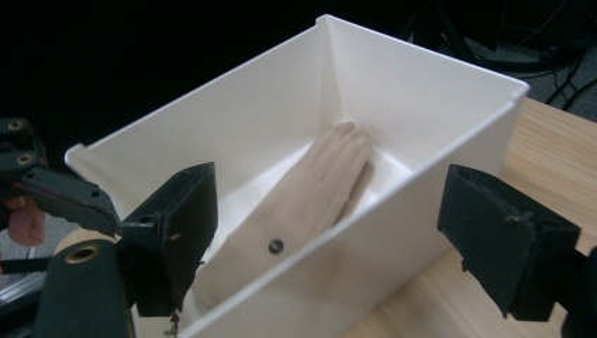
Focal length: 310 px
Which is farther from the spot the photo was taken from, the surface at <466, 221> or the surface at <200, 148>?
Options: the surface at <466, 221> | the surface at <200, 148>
the surface at <200, 148>
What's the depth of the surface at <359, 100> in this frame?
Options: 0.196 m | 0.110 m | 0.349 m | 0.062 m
0.349 m
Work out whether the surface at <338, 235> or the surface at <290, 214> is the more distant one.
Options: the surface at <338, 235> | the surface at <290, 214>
the surface at <290, 214>
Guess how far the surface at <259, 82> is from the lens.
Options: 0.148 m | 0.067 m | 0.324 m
0.324 m
